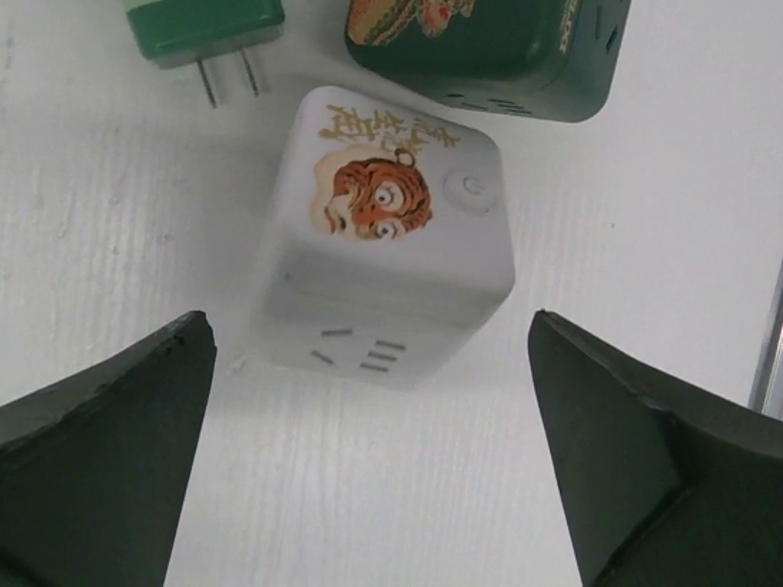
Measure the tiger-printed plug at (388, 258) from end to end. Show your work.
Real size ≈ 7.1 cm
Edge pixels: (360, 380), (422, 115)
Apparent size = √((422 − 360)² + (380 − 115)²) = 272 px
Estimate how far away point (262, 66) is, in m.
0.196
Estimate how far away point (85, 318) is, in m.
0.196
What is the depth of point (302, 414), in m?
0.214
